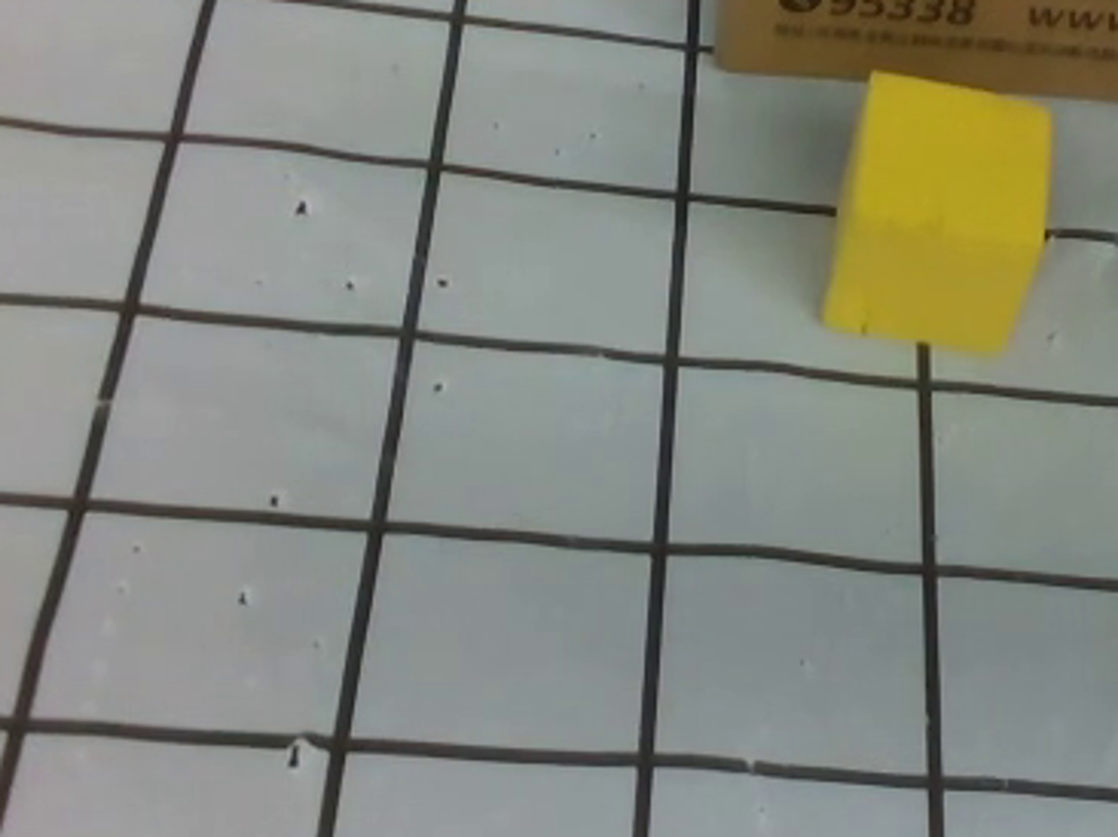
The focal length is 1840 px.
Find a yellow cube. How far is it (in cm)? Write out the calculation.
Pixel: (939, 212)
Endpoints: (921, 342), (966, 89)
Size in pixels = sqrt((966 - 921)^2 + (342 - 89)^2) = 257 px
Real size: about 4.9 cm
Distance = focal length * real size / size in pixels = 1840 * 4.9 / 257 = 35.1 cm
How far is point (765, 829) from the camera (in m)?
0.302
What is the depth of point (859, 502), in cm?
33.9
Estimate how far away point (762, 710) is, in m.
0.313
